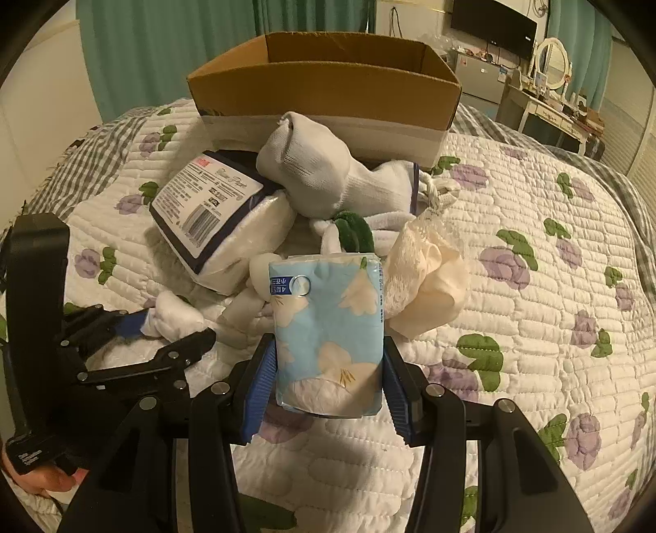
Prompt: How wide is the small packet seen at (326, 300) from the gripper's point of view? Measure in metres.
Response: 0.046 meters

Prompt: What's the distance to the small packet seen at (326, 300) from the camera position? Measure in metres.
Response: 0.104 meters

